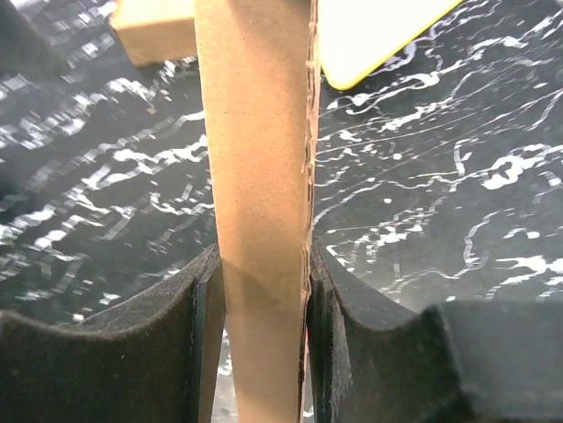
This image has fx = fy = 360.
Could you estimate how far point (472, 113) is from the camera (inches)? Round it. 14
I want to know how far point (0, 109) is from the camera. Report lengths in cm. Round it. 47
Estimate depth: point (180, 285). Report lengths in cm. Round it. 10
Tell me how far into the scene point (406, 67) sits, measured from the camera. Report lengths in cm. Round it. 39
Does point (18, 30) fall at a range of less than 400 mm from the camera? yes
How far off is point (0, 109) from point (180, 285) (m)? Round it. 0.53
